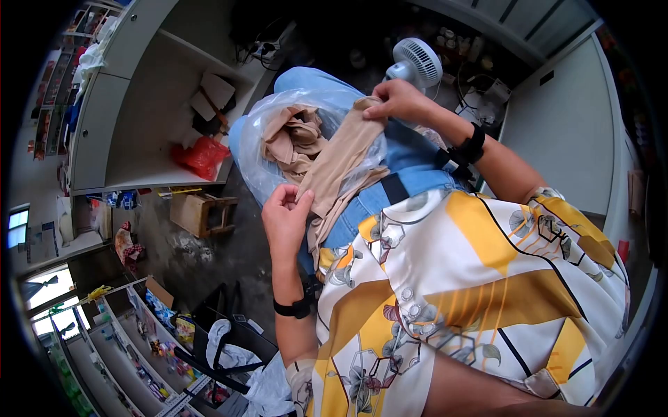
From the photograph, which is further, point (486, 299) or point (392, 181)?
point (392, 181)

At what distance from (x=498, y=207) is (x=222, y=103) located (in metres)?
1.314

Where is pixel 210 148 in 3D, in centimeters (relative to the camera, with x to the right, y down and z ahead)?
(-71.1, -37.6, 102.2)

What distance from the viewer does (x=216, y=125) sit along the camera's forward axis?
40.44 inches

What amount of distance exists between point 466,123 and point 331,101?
0.761 ft

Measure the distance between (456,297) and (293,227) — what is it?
9.45 inches

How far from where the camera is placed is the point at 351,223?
12.70 inches

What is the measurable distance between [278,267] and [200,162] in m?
0.967

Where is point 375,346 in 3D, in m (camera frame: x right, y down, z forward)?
(0.042, 0.141, 0.196)

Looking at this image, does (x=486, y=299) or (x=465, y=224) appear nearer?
(x=486, y=299)

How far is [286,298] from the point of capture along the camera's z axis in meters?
0.322

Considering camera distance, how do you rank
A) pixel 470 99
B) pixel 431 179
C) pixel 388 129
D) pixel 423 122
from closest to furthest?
1. pixel 423 122
2. pixel 431 179
3. pixel 388 129
4. pixel 470 99

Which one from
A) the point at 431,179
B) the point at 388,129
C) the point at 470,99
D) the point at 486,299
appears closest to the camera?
the point at 486,299

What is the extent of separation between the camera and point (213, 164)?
104.3 cm

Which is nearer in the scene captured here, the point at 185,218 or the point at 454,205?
the point at 454,205

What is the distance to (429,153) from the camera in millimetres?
350

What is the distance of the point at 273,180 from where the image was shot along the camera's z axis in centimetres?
40.0

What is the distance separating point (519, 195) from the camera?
24.1 cm

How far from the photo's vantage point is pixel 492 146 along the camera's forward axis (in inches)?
9.68

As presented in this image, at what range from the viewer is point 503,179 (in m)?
0.254

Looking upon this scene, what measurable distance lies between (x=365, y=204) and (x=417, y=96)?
0.188m

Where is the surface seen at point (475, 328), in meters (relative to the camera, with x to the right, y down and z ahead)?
(0.112, 0.091, 0.128)

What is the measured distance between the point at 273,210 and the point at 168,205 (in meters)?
1.742
